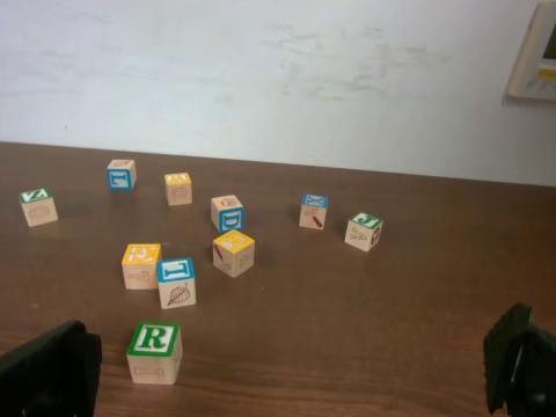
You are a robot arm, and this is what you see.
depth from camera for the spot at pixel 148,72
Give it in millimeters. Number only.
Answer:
560
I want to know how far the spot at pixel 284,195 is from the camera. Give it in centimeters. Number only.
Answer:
53.3
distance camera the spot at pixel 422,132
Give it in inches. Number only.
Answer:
23.5
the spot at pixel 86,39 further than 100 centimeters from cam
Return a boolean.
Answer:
False
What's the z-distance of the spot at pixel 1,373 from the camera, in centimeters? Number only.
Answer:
6.4
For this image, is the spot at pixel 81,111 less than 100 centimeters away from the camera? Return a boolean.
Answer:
True
